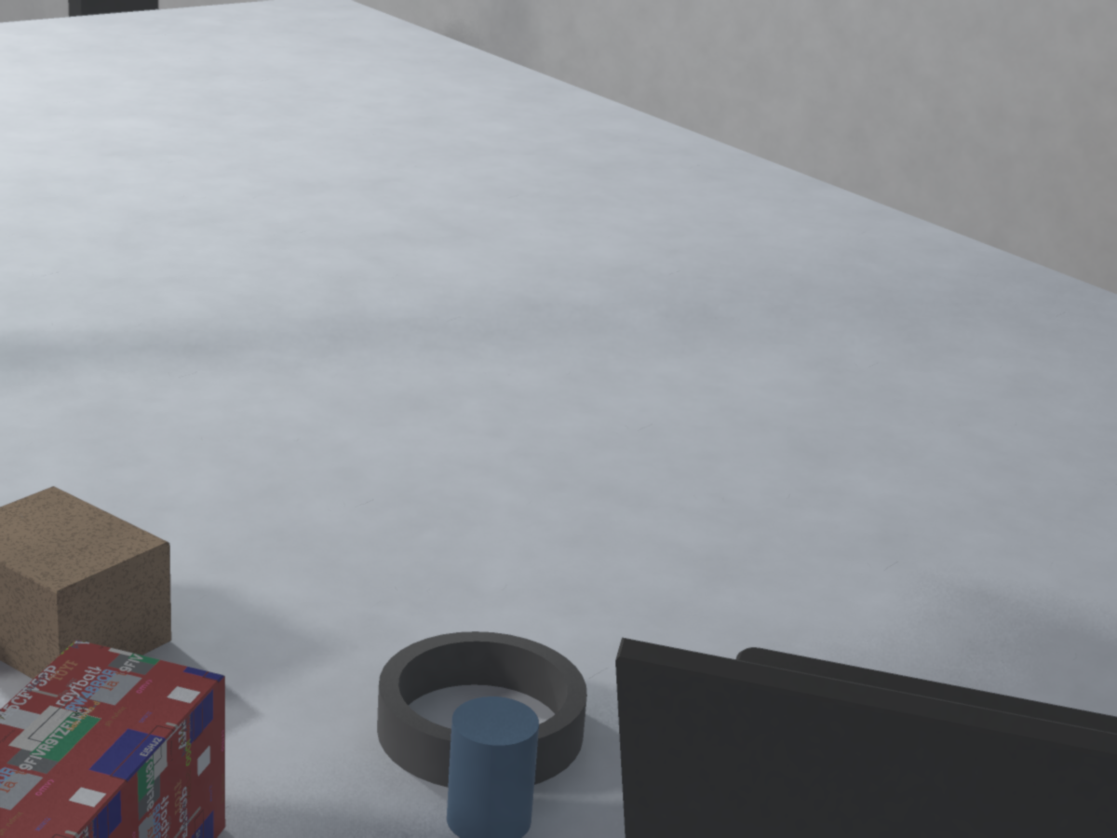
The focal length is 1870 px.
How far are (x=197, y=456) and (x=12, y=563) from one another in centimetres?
24.4

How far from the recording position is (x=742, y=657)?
2.951 ft

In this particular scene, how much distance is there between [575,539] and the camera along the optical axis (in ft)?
3.358

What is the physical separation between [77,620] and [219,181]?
0.775 meters

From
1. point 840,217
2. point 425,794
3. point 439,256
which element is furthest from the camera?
point 840,217

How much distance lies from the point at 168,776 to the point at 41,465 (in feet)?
1.307

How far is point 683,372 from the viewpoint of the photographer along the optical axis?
1.251 metres

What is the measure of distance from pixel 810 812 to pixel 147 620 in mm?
414

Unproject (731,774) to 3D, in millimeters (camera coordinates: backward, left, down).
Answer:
(-561, -52, 107)

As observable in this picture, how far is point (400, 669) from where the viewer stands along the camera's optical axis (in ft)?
2.777

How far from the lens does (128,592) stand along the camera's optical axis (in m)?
0.864

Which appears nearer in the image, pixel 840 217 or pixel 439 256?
pixel 439 256

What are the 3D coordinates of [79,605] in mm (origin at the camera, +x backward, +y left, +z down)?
(-841, 215, 84)

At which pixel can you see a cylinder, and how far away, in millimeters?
(491,768), 756 millimeters

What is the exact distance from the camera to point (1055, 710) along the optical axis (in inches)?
34.49

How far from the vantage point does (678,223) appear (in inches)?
60.78

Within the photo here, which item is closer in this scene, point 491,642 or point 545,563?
point 491,642

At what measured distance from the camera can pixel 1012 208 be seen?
3019mm
